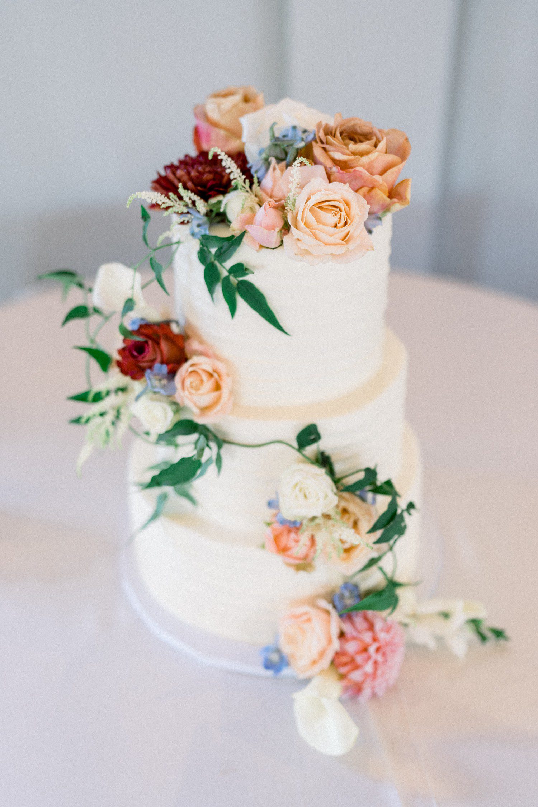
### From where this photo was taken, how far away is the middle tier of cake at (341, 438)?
809 mm.

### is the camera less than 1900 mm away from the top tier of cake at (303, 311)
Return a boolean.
True

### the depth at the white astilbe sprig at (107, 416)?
Depth: 822 mm.

